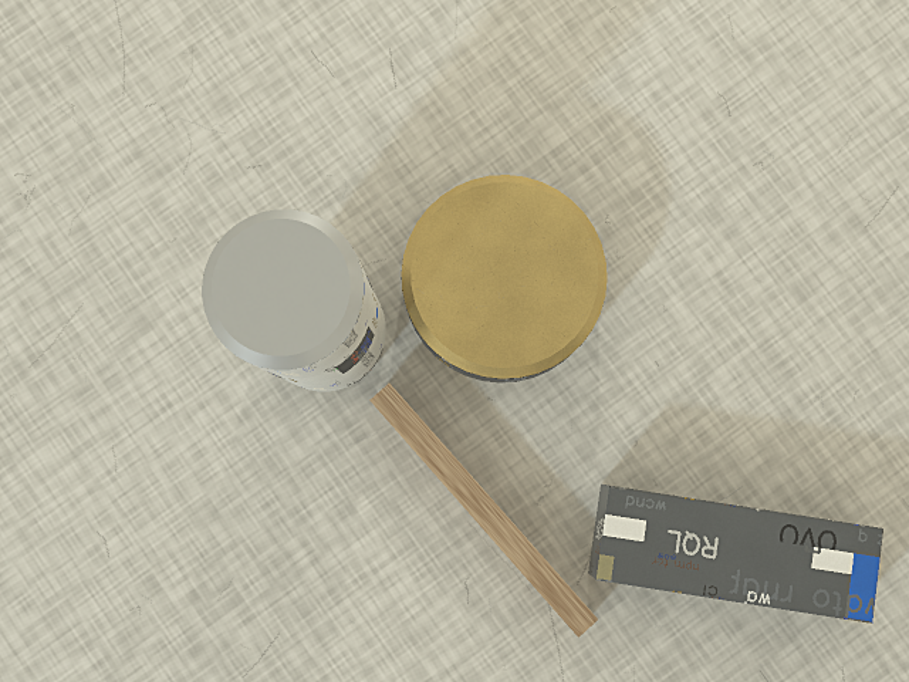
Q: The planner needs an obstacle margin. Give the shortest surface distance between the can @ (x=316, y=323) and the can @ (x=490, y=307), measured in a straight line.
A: around 10 millimetres
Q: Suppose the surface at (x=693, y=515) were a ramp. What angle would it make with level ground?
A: around 0°
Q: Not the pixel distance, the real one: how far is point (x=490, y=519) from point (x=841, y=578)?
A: around 143 millimetres
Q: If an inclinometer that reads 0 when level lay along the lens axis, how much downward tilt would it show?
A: around 84°
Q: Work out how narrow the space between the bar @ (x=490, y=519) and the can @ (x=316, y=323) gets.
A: around 10 millimetres
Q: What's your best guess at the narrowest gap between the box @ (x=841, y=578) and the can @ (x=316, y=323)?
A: around 110 millimetres
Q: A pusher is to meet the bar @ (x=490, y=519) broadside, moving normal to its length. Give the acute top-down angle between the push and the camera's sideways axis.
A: around 42°
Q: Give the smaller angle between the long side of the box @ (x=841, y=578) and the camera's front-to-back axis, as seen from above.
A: around 81°
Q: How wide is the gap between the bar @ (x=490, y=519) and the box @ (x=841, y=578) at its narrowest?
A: around 10 millimetres
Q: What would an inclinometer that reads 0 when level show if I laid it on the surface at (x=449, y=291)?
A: around 0°
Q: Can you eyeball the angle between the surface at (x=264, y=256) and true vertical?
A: around 90°
